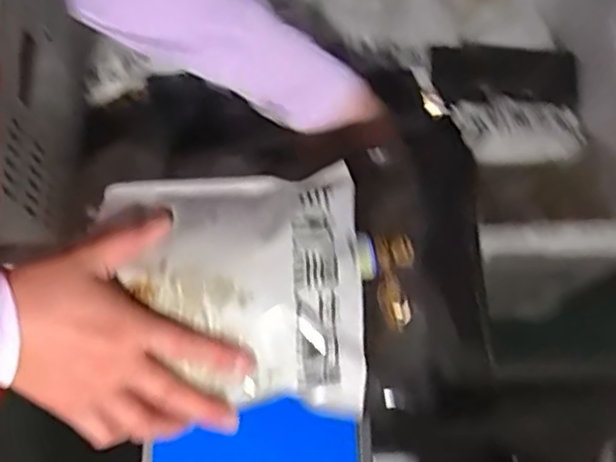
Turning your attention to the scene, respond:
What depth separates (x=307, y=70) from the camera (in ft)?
1.607

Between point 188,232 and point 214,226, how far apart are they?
17mm

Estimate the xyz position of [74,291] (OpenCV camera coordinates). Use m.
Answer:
(-0.133, 0.035, 0.370)

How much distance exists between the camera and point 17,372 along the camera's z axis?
0.368m

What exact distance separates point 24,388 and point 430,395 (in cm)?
24.3

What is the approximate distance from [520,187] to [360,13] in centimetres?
27.3

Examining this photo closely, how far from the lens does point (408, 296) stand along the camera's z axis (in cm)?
41.9

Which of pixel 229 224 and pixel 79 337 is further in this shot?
pixel 229 224

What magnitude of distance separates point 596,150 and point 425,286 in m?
0.371

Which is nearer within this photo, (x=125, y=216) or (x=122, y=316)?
(x=122, y=316)

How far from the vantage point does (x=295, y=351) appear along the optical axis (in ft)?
1.317

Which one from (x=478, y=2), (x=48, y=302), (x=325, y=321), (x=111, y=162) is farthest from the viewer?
(x=478, y=2)

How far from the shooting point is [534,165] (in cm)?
63.1

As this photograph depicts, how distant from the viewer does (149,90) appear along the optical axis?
695 millimetres

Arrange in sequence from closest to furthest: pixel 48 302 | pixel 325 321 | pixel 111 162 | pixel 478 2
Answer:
pixel 48 302 < pixel 325 321 < pixel 111 162 < pixel 478 2

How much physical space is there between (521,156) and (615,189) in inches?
3.88

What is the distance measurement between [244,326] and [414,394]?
0.117m

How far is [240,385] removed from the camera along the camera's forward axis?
1.319 feet

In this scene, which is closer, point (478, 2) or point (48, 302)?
point (48, 302)

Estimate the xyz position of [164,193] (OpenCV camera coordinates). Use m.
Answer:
(-0.097, -0.026, 0.438)

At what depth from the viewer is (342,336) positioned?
401 millimetres

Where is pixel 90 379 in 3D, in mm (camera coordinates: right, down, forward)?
(-128, 87, 381)

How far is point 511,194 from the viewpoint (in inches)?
25.00
